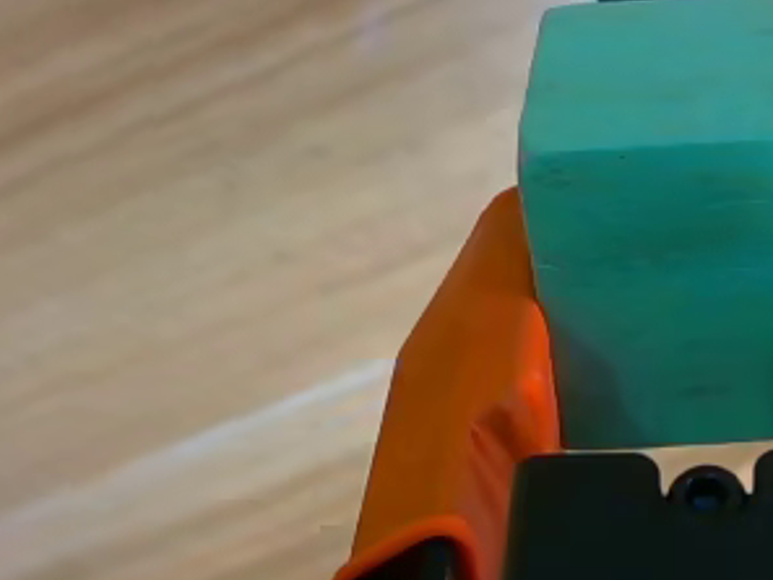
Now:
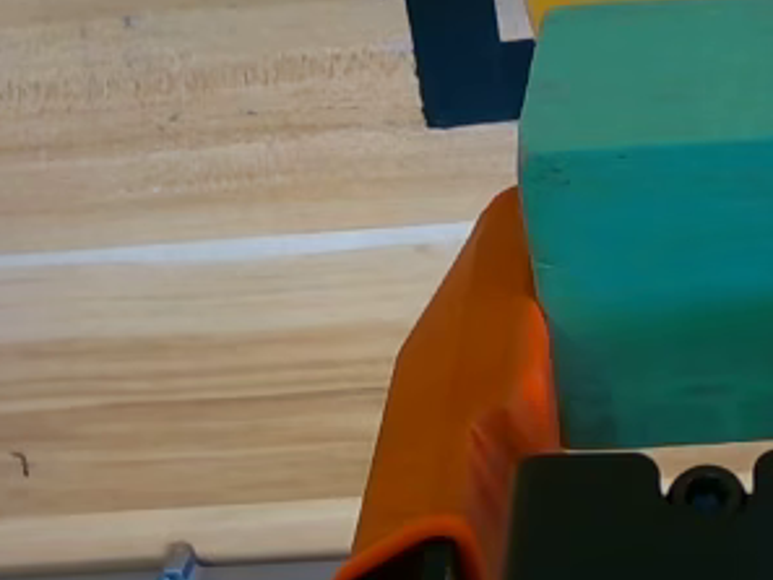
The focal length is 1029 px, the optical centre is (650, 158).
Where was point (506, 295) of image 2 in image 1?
on the gripper
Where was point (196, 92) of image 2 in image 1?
[480, 188]
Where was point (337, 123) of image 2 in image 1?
hidden
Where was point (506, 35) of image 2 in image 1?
hidden
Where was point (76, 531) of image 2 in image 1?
out of view
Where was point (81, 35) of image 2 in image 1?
[384, 171]
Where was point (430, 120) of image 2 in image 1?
hidden
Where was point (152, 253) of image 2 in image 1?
hidden
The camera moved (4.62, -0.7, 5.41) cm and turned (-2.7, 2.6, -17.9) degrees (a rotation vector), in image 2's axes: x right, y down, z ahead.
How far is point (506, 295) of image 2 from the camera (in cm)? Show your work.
Same point in image 1: it moves with the camera, so can't triangulate
Depth by eye ≈ 11.1 cm
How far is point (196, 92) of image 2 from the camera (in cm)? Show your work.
Same point in image 1: (480, 188)
Lens distortion: small
Corrected for the turn = (480, 188) rotated by (2.7, -2.6, 17.9) degrees = (439, 79)
Parallax in x = 439 - 196 = 243 px
Pixels from centre = 439 - 650 = -211 px
Depth = (focal length · move right - pixels from centre · move ahead) / parallax = (1029 · 4.62 - (-211) · 5.41) / 243 = (4753.98 - (-1141.51)) / 243 = 5895.49 / 243 = 24.3 cm
